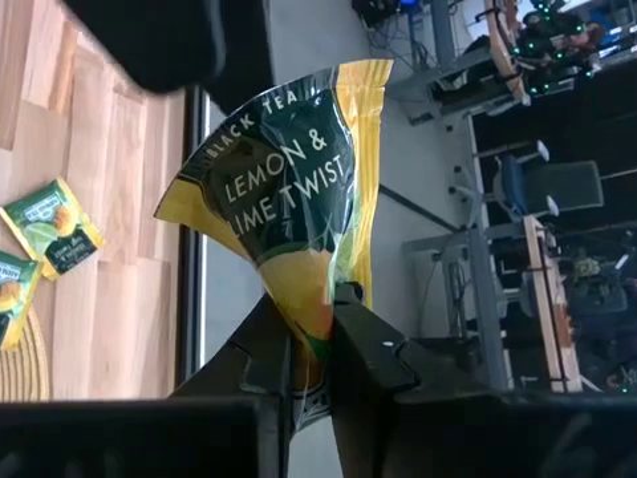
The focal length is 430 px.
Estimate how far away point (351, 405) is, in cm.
7.6
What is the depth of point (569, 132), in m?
3.892
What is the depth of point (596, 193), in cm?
354.7
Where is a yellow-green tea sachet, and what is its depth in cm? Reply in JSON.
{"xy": [293, 173], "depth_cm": 8.4}
